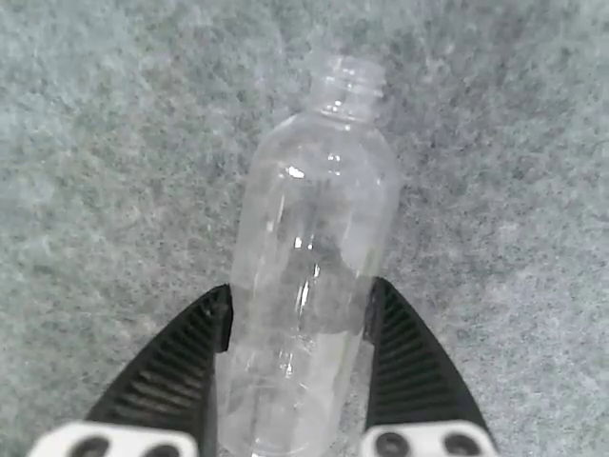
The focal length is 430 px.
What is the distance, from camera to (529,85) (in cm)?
13.7

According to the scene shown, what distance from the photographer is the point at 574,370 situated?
0.172 m

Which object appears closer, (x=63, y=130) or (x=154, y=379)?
(x=154, y=379)

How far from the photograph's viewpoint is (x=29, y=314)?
0.140 m

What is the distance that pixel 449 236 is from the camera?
0.149 m

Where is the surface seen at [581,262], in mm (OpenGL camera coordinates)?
(99, -12, -158)

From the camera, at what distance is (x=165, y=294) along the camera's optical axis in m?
0.143

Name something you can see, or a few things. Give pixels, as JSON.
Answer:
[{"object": "clear bottle", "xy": [314, 238]}]

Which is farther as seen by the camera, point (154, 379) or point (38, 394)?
point (38, 394)

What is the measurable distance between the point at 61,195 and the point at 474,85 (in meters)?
0.132

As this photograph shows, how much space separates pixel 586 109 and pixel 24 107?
0.571 ft

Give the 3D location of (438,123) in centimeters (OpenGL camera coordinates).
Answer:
(4.0, 3.4, -13.7)

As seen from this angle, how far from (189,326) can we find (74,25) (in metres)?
0.089

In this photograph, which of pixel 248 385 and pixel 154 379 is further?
pixel 248 385

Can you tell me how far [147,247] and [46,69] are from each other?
5.8 cm

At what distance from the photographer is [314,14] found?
0.406 ft

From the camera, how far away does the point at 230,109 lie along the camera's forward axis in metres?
0.129

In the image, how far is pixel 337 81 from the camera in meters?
0.130
